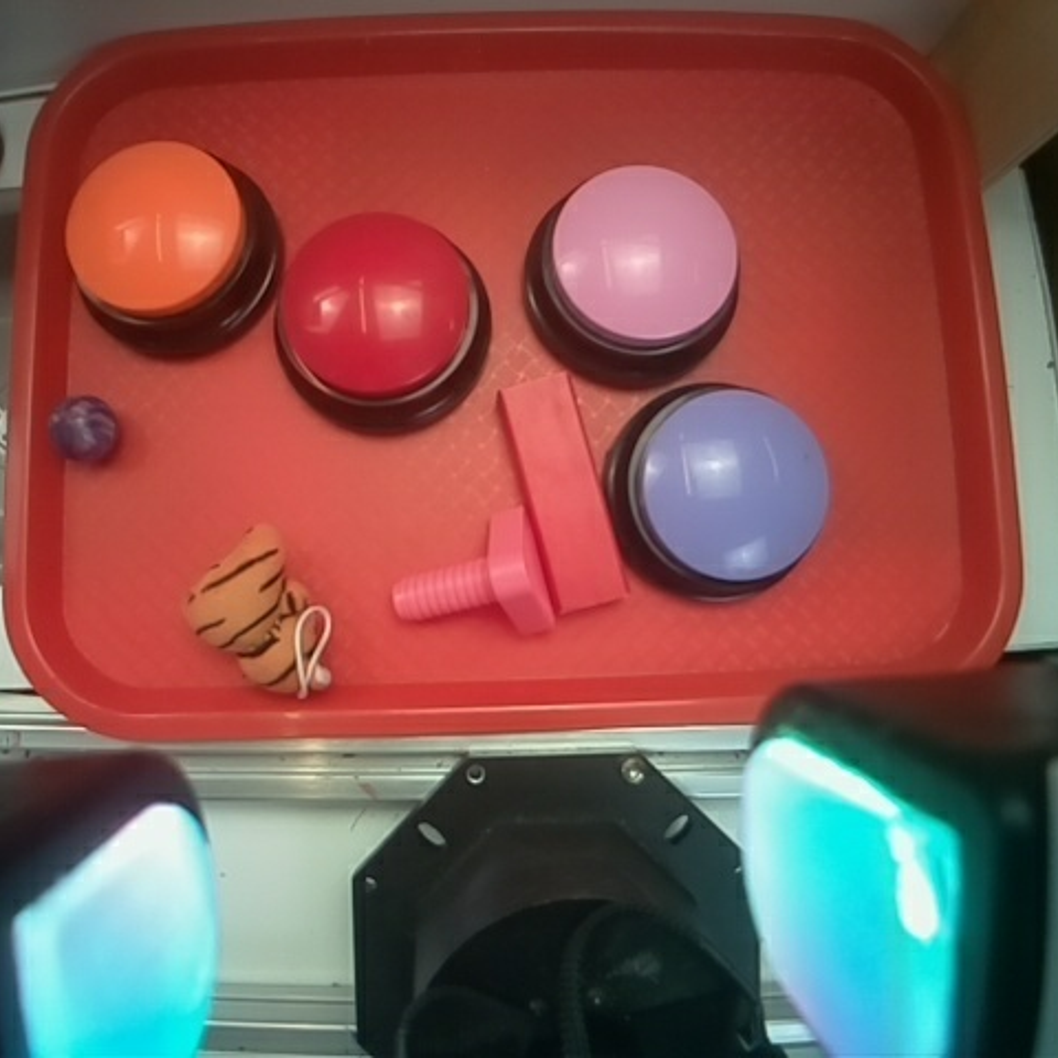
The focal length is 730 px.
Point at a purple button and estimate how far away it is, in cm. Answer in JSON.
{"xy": [644, 254], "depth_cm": 27.2}
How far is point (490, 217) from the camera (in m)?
0.304
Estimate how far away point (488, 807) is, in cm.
27.1
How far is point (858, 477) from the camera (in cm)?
29.5
